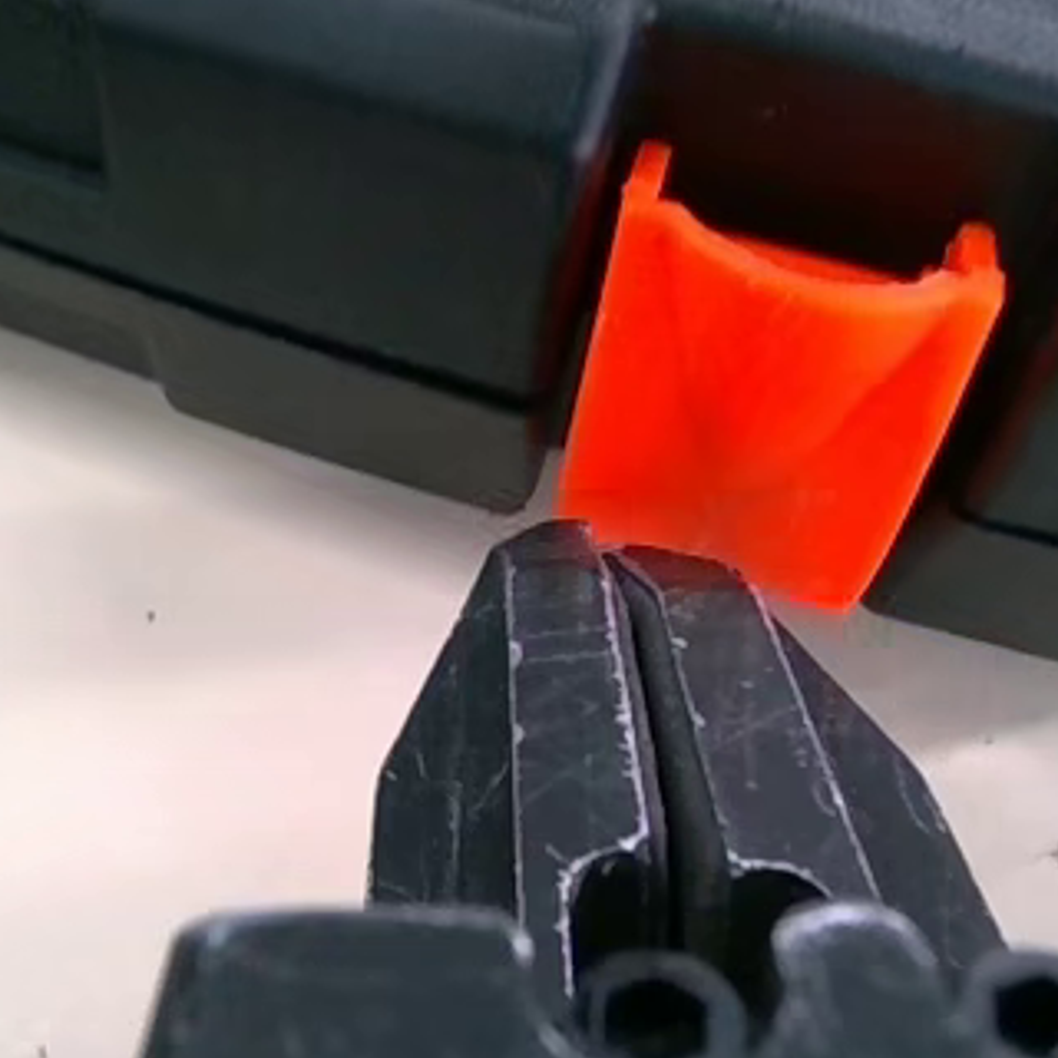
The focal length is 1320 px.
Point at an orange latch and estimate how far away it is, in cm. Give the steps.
Position in the image: (772, 391)
Edge pixels: (591, 337), (947, 427)
Size in pixels = √((947 - 591)² + (427 - 337)²) = 367 px
Physical size ≈ 2.5 cm
Depth = focal length × physical size / size in pixels = 1320 × 2.5 / 367 = 9.0 cm
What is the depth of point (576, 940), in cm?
5.9
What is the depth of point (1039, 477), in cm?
10.0
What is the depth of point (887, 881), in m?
0.060
